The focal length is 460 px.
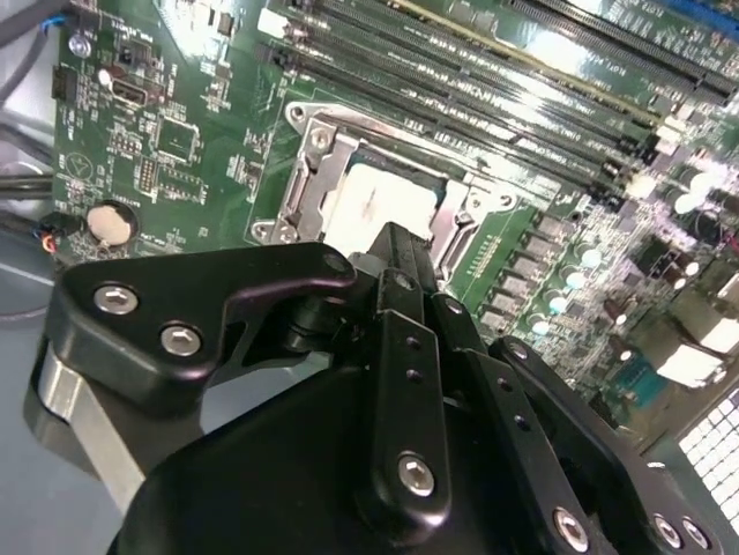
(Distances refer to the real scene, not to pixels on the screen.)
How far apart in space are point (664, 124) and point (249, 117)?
0.16 m

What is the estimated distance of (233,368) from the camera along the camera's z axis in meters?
0.10

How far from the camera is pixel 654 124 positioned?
0.566 feet

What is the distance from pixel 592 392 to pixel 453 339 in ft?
0.57

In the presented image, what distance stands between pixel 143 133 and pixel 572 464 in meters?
0.20

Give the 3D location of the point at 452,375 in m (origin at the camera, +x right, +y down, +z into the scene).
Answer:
(0.020, 0.024, 0.107)

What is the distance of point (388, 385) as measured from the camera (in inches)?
3.13

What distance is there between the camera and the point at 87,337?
67 mm

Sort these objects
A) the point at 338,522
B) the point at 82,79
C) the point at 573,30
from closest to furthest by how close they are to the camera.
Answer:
the point at 338,522
the point at 573,30
the point at 82,79

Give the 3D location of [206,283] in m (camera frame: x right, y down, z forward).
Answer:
(-0.031, 0.002, 0.086)

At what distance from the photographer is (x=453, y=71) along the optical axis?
0.17m

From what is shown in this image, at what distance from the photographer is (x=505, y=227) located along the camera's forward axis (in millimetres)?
204

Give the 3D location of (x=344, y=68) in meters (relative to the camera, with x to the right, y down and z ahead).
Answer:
(-0.009, -0.079, 0.175)

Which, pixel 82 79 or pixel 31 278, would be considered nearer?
pixel 82 79

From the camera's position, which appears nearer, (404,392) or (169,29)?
(404,392)

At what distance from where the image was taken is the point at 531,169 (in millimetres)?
189

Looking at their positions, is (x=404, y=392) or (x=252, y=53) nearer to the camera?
(x=404, y=392)

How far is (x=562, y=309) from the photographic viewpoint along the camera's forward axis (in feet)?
0.70

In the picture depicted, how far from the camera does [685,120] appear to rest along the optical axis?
17.7 cm

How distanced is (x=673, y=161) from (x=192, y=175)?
203 mm

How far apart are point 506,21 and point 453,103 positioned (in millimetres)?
33

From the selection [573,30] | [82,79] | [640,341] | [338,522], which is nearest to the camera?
[338,522]

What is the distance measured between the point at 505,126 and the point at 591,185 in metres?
0.04
